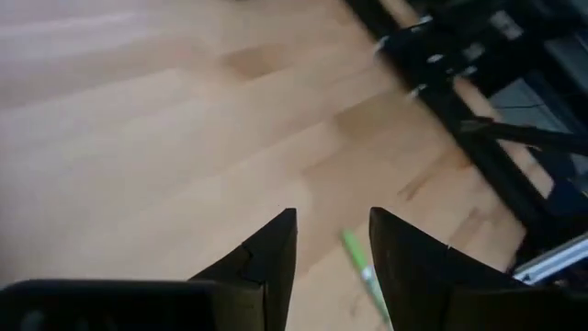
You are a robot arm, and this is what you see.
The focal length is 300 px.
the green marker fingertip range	10.1 in.
